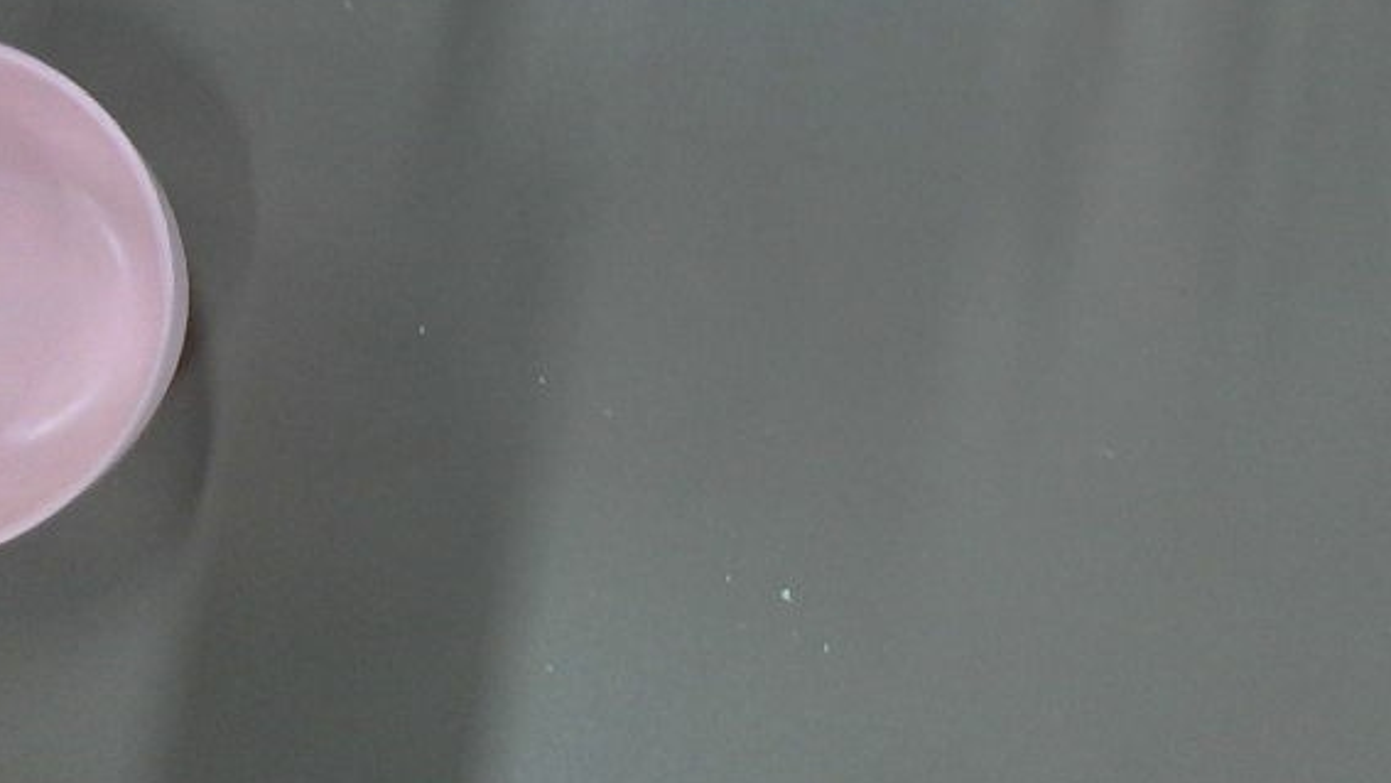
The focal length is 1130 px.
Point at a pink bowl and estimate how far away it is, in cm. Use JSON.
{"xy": [40, 239], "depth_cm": 34.0}
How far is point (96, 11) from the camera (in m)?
0.350
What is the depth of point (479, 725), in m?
0.338
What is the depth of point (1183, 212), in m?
0.360
